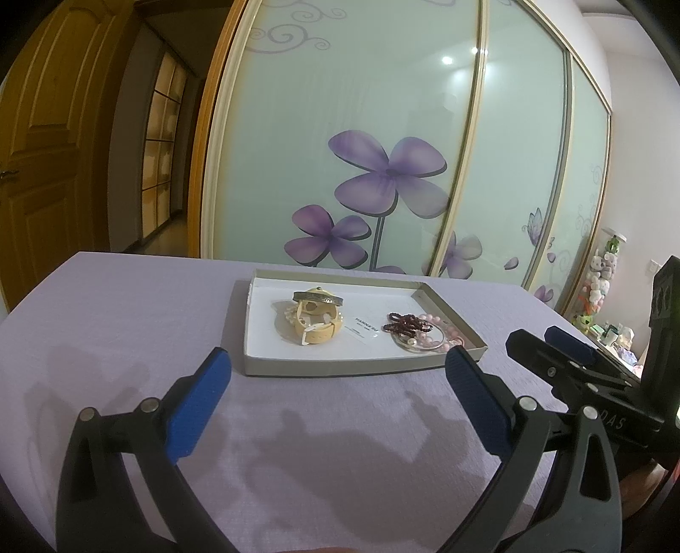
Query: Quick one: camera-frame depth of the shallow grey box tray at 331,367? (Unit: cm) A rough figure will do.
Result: 24
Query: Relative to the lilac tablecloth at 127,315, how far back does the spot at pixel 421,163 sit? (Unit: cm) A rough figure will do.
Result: 54
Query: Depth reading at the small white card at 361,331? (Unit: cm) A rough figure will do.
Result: 34
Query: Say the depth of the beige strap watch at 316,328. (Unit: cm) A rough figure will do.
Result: 29
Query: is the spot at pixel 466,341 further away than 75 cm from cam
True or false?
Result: false
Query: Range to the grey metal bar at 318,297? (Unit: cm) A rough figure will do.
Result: 33
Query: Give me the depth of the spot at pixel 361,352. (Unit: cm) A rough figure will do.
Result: 30
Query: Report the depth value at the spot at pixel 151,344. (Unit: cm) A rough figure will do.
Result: 23
